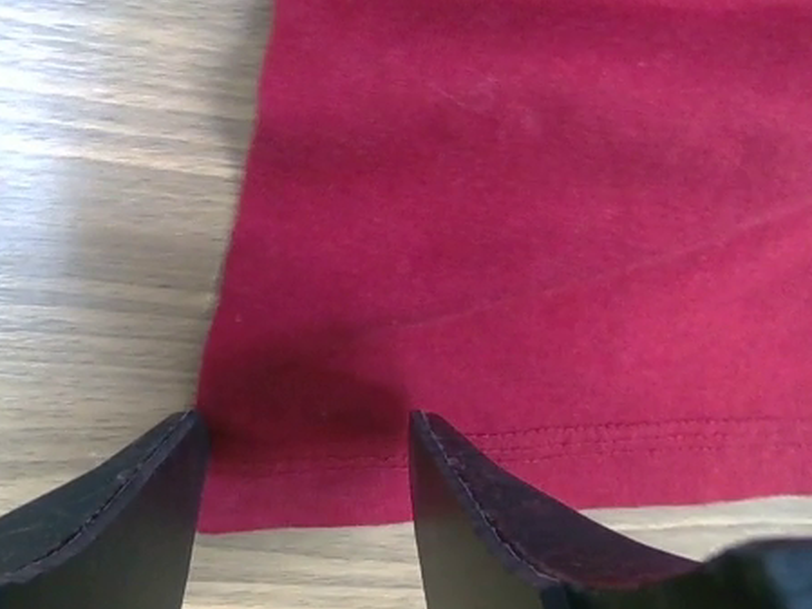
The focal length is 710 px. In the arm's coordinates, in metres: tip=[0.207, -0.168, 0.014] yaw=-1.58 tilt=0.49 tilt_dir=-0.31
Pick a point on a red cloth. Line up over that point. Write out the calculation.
Red cloth: pixel (574, 190)
Spot straight below the gripper: (302, 417)
Error right in the image ≈ 0.053 m
Error up in the image ≈ 0.048 m
Image right, in the arm's axes = (cos(yaw), sin(yaw)) = (cos(-1.58), sin(-1.58)) = (-0.009, -1.000)
Image up, in the arm's axes = (-sin(yaw), cos(yaw)) = (1.000, -0.009)
Move = error right × image right + error up × image up = 0.053 × (-0.009, -1.000) + 0.048 × (1.000, -0.009) = (0.048, -0.053) m
Goal = tip + move = (0.207, -0.168) + (0.048, -0.053) = (0.255, -0.221) m
Distance to move = √(0.048² + (-0.053)²) = 0.072 m
Lined up before the move (within 0.02 m)? 0.072 ≥ 0.02, so no
